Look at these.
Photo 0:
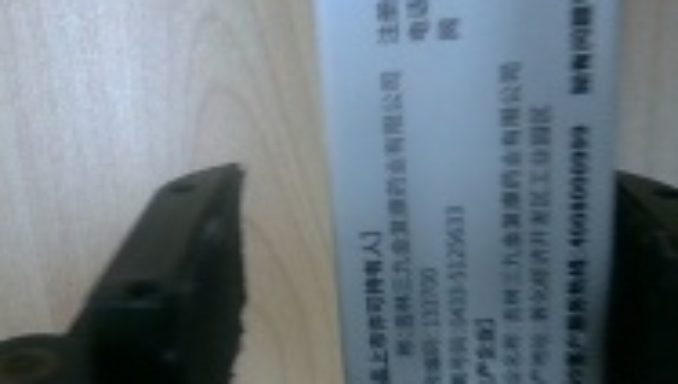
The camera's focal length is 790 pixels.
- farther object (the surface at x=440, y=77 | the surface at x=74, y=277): the surface at x=74, y=277
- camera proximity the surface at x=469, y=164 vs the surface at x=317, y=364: the surface at x=469, y=164
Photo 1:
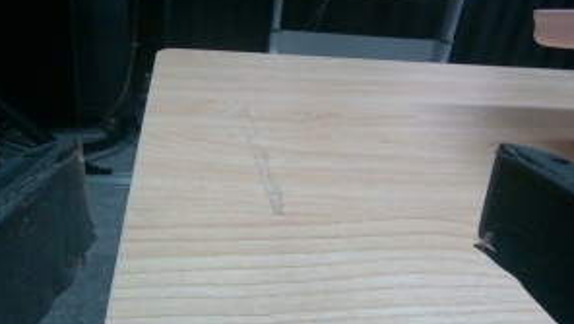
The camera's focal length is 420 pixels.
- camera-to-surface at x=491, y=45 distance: 148 centimetres
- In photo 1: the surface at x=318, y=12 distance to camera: 129 centimetres
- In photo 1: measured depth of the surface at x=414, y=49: 136 centimetres
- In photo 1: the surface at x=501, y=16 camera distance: 143 centimetres
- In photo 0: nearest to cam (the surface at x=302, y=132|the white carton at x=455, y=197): the white carton at x=455, y=197
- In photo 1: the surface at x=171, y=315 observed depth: 17 centimetres
